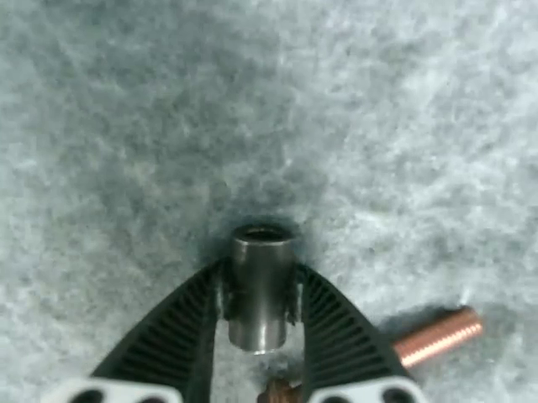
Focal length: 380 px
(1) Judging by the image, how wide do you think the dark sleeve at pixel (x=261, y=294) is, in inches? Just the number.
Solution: 1.0
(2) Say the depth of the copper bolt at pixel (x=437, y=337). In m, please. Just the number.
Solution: 0.120
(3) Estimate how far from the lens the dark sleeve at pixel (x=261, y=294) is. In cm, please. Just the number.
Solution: 10.8
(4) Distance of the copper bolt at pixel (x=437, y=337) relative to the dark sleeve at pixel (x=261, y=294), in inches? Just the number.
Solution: 2.3
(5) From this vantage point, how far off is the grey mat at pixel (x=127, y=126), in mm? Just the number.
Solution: 111
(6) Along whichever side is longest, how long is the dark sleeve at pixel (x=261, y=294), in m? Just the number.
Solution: 0.038
